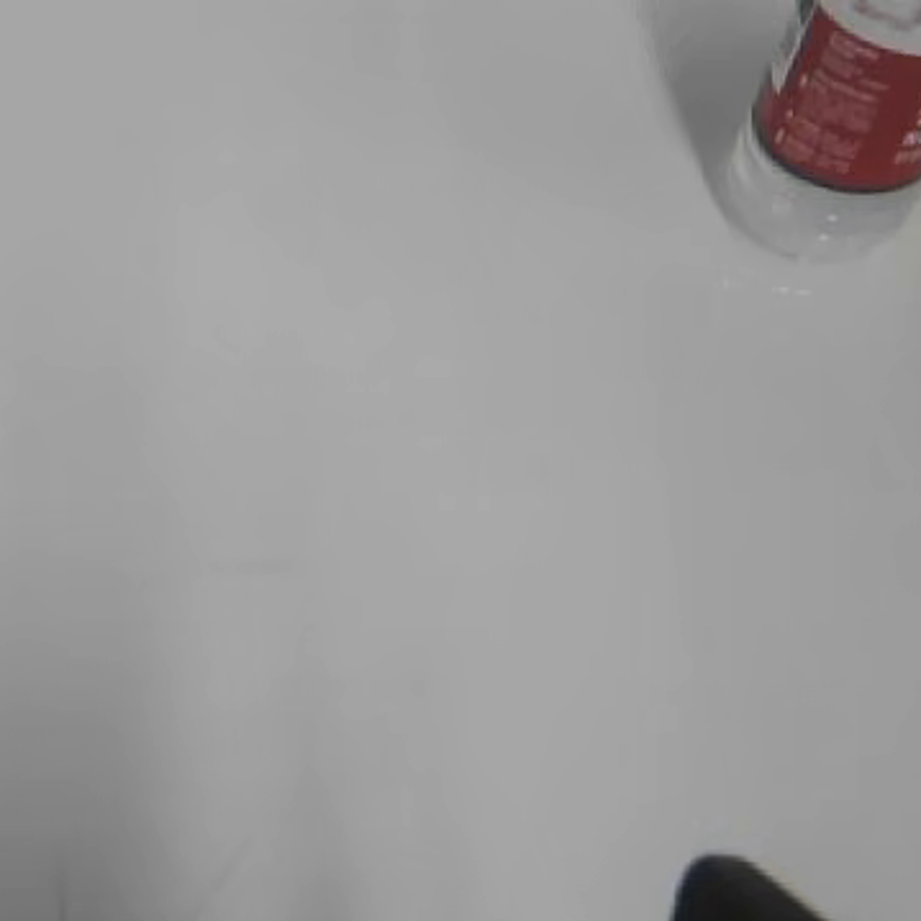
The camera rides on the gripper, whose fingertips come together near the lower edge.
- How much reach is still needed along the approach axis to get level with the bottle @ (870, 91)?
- 27.9 cm
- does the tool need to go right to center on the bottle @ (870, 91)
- yep
